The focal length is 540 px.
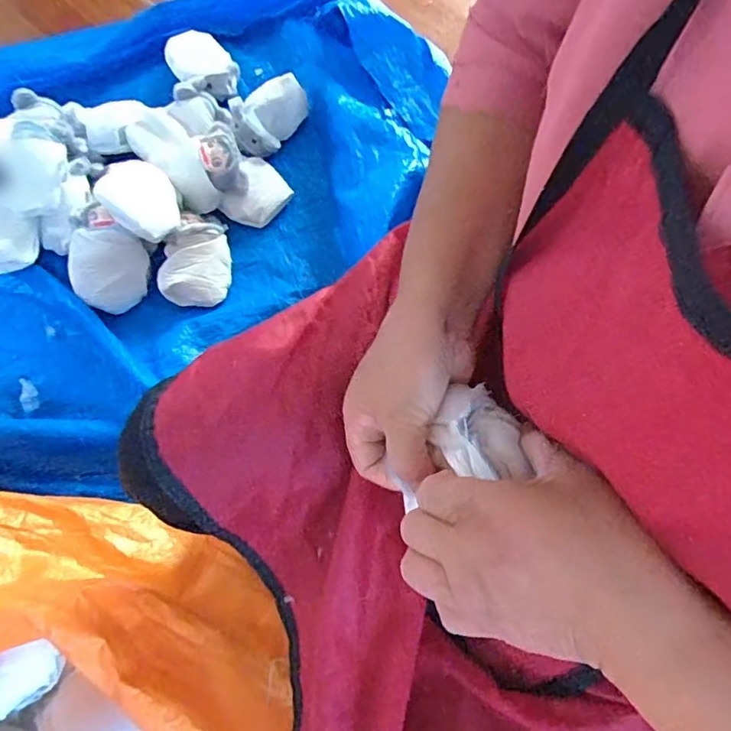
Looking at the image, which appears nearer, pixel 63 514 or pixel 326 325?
pixel 326 325

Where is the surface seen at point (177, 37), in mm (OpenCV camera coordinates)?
(-359, -625, 1027)

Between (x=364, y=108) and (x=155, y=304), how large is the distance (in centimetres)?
50.9

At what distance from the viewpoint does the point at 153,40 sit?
1.03 m

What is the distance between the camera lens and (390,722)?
1.186ft

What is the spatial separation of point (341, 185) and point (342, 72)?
0.23 m

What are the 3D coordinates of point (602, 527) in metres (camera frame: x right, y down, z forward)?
(0.101, 0.069, 0.230)

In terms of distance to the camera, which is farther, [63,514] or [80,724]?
[63,514]

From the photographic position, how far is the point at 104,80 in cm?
100.9

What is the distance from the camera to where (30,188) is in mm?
876

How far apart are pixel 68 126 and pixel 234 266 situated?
353 millimetres

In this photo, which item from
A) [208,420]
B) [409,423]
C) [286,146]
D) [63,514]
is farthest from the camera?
[286,146]

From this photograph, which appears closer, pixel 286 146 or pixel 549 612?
pixel 549 612

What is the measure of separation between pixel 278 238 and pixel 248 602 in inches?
23.60

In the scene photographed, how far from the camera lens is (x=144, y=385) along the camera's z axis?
0.83 meters

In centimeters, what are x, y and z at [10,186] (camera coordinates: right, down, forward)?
(-58.4, -29.5, 88.5)

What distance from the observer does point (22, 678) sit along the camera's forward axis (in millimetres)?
525

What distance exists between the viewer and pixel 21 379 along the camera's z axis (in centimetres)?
84.6

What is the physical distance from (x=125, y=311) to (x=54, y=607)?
53.6 cm

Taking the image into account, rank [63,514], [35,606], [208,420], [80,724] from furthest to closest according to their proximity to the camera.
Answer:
[63,514], [80,724], [35,606], [208,420]

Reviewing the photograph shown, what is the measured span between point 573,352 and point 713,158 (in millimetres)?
87

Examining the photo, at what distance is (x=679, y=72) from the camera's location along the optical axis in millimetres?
177

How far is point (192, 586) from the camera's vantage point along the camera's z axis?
62.7cm
